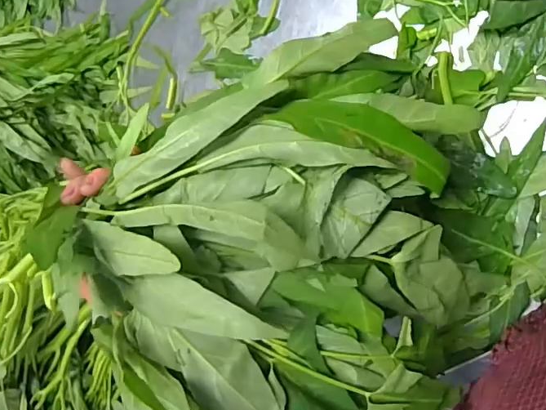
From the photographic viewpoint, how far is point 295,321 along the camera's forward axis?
0.291m

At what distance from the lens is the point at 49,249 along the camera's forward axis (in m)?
0.262

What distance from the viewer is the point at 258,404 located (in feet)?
0.877

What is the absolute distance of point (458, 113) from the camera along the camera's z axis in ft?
1.012

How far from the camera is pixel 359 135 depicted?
0.937 ft

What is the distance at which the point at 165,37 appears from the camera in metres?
0.612

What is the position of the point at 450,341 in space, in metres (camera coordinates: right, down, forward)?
(0.169, 0.138, 0.459)

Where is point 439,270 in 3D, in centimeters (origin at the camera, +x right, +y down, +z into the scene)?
(11.3, 4.8, 33.4)

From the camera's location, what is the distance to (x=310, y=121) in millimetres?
288

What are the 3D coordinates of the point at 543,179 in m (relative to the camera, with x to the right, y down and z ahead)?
(0.243, -0.015, 0.408)

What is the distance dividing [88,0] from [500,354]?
72.3 cm

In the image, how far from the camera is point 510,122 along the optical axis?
42.4cm

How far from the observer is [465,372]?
443 millimetres
